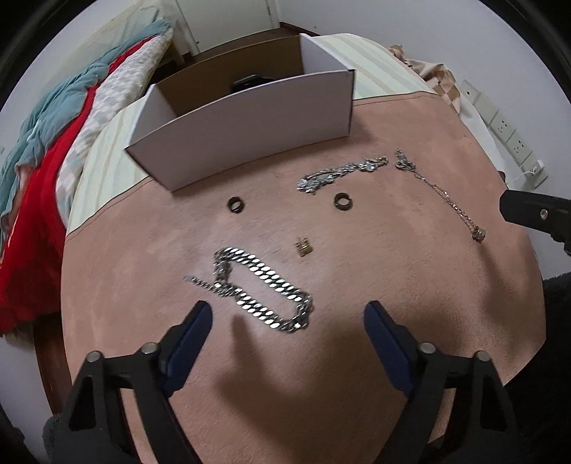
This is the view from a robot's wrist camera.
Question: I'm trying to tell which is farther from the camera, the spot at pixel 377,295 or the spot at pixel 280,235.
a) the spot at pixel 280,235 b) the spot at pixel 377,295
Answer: a

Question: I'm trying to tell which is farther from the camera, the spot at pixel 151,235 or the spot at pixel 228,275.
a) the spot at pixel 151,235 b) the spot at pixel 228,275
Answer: a

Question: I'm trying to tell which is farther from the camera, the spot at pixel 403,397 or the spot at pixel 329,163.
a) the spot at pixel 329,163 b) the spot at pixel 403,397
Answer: a

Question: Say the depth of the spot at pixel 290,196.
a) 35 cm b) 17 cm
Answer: b

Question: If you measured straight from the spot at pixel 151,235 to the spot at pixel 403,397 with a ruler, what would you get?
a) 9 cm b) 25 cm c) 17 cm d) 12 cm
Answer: b

